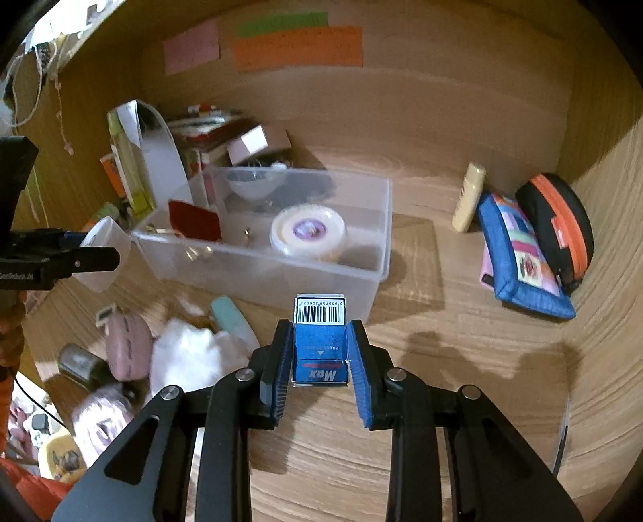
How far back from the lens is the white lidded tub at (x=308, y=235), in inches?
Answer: From the lens, the white lidded tub at (x=308, y=235) is about 8.2 inches away.
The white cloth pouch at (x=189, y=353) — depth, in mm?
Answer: The depth of the white cloth pouch at (x=189, y=353) is 125 millimeters.
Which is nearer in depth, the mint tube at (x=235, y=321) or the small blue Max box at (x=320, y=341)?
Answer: Between the mint tube at (x=235, y=321) and the small blue Max box at (x=320, y=341), the one that comes first in depth is the small blue Max box.
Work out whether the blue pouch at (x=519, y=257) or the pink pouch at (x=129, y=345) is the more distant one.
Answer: Between the blue pouch at (x=519, y=257) and the pink pouch at (x=129, y=345), the more distant from the lens is the blue pouch.
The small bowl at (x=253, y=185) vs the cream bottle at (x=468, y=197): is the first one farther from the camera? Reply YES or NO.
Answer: YES
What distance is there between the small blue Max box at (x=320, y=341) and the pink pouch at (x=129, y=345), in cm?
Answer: As the crow flies, the small blue Max box at (x=320, y=341) to the pink pouch at (x=129, y=345) is 15.5 centimeters.
